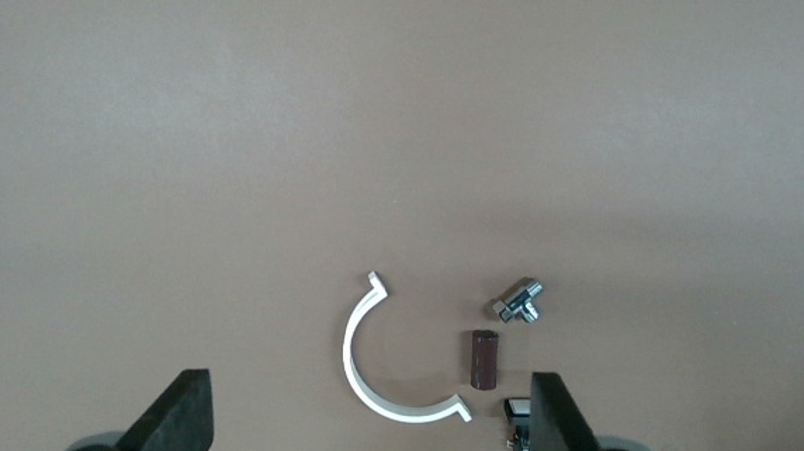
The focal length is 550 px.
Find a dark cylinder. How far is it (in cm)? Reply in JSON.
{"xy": [482, 373], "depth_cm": 60.6}
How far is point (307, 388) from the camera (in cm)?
62.1
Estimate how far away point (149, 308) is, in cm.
60.5
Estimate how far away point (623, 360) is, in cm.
63.7
